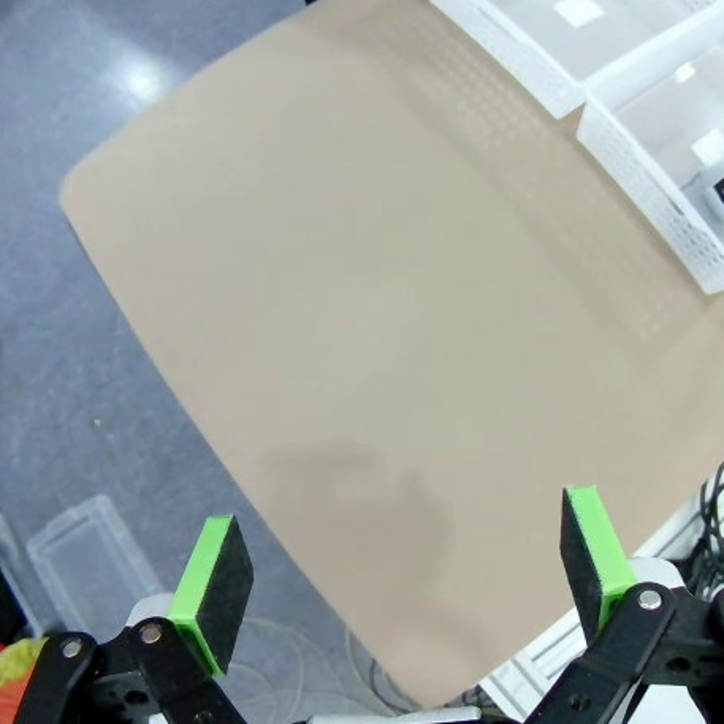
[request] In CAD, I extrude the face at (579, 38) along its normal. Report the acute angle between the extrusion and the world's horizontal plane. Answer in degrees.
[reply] 90°.
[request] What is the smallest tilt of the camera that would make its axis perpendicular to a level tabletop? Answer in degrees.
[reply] 8°.
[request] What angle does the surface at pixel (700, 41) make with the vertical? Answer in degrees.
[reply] 10°.
